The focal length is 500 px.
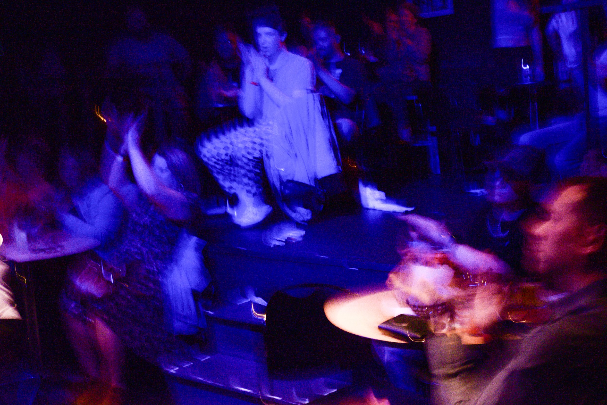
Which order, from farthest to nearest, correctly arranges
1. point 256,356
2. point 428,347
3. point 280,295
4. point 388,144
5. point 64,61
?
point 64,61 → point 388,144 → point 256,356 → point 280,295 → point 428,347

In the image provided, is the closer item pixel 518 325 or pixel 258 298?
pixel 518 325

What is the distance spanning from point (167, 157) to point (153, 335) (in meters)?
1.18

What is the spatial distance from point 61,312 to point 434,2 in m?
3.45

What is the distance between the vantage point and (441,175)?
3844mm

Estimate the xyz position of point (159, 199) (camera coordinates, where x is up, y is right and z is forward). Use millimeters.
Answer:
(18, -885, 3072)

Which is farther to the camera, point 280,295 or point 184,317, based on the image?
point 184,317

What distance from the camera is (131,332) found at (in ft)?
11.1

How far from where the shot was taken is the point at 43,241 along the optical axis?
3.26 meters

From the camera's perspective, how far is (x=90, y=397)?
11.5 feet

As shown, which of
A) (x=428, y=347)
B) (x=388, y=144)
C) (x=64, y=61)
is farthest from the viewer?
(x=64, y=61)

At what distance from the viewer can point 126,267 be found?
328 cm

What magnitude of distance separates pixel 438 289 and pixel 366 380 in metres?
1.27

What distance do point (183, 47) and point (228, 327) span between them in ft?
8.01

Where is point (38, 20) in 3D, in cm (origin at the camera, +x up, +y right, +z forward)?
(165, -240, 453)

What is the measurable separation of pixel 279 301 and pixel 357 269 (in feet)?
1.74

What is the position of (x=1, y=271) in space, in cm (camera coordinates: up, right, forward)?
(-46, -202, 335)

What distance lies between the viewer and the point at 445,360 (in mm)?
1459

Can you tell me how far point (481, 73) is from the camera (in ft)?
11.6

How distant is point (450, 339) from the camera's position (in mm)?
1460

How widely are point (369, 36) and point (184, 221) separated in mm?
1993

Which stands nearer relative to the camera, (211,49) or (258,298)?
(258,298)

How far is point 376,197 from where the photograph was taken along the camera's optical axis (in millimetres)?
3771
